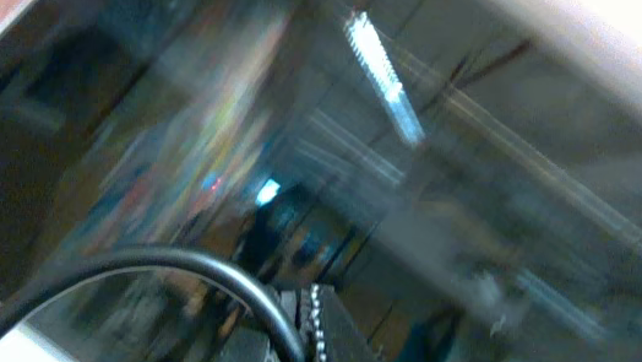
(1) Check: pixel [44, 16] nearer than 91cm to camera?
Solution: yes
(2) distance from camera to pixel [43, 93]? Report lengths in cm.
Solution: 76.9cm
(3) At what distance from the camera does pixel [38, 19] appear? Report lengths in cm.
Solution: 65.0cm
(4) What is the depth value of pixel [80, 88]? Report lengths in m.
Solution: 0.852m
